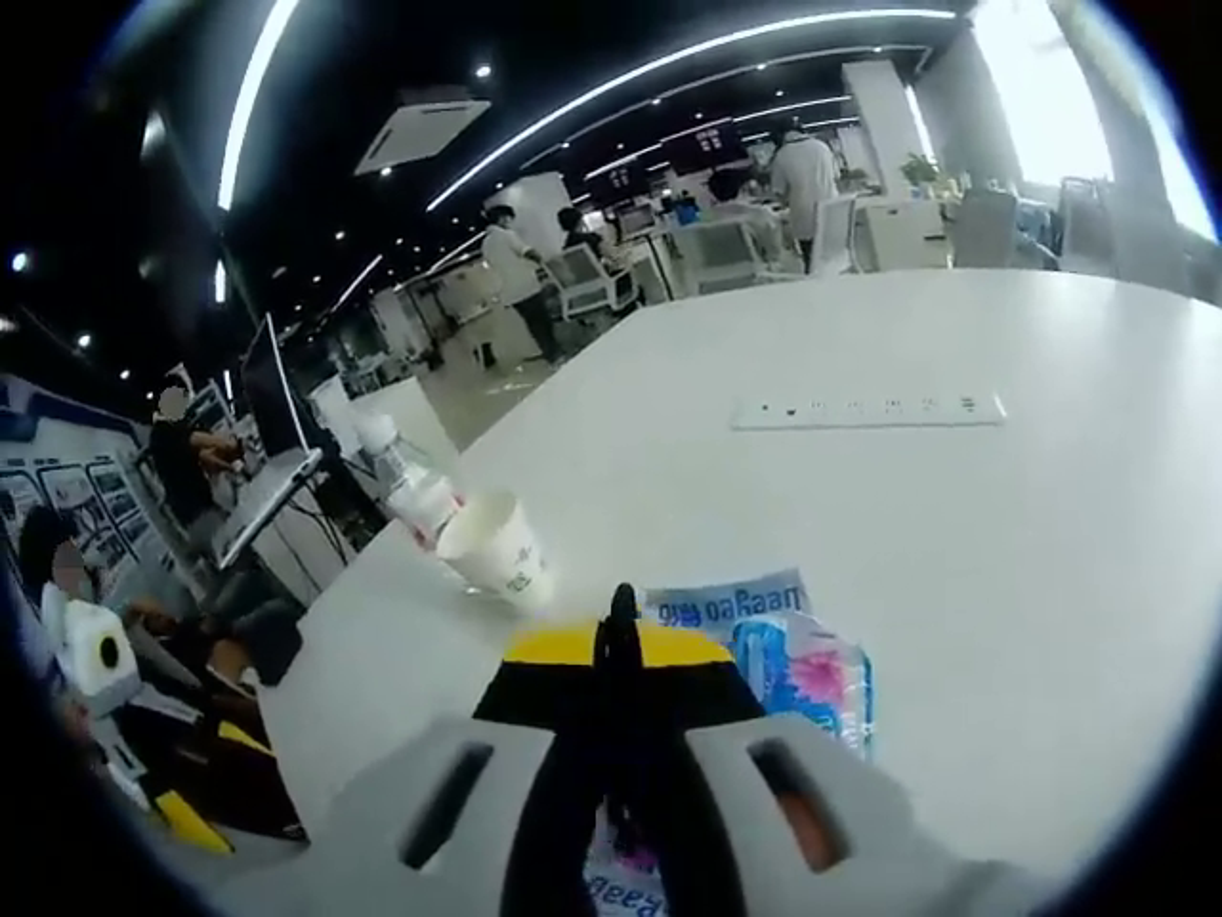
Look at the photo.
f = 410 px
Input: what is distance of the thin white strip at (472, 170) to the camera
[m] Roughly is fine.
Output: 3.73 m
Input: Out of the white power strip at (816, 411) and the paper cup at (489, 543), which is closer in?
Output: The paper cup
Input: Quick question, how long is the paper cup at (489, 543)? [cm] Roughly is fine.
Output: 10 cm
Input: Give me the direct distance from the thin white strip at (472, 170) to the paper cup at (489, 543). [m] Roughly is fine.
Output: 5.14 m
